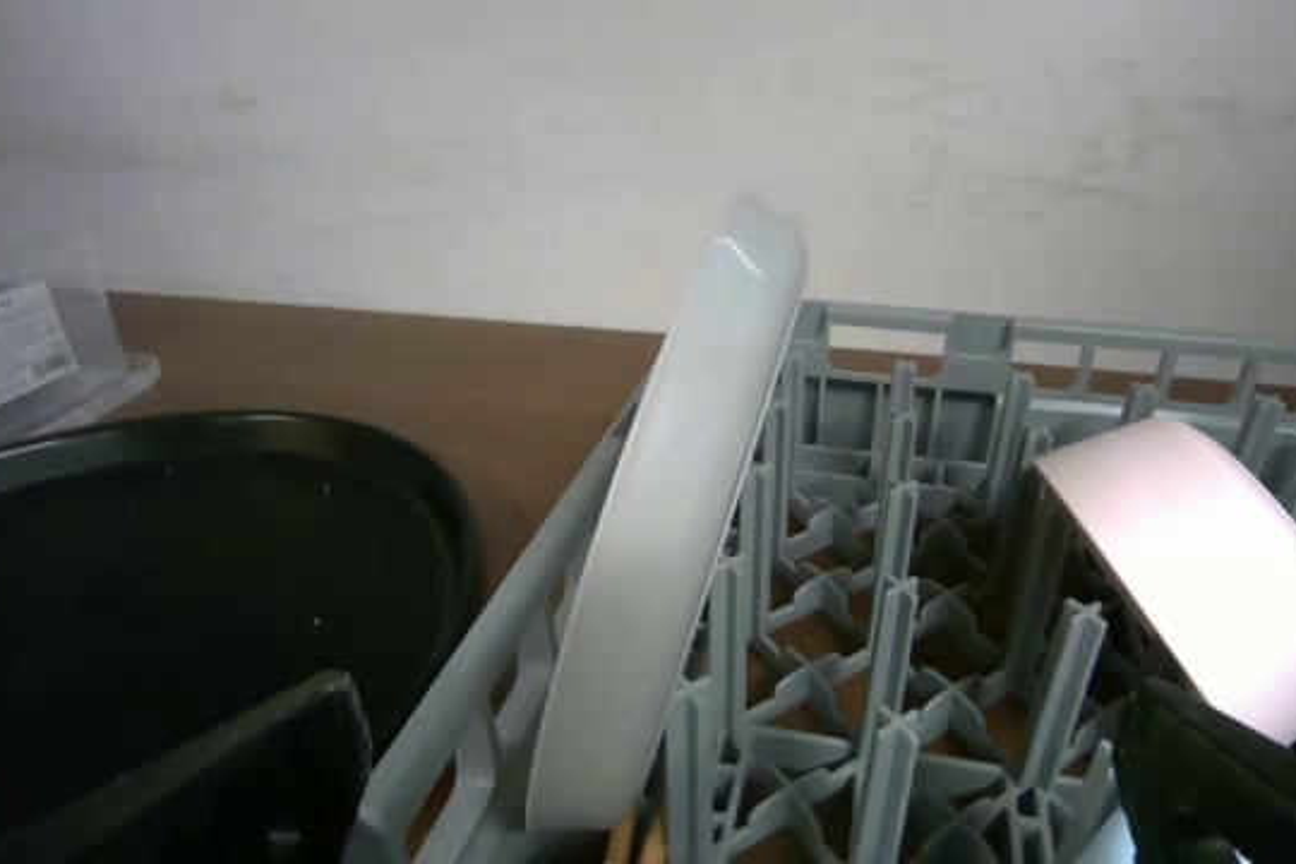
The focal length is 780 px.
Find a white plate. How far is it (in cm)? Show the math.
Location: (670, 502)
Edges: (604, 502), (721, 540)
Apparent size = sqrt((721 - 604)^2 + (540 - 502)^2) = 123 px
Real size ≈ 2.2 cm
Depth = focal length * real size / apparent size = 780 * 2.2 / 123 = 14.0 cm
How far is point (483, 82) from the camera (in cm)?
58.6
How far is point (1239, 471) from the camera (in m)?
0.236
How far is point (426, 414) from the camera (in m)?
0.531
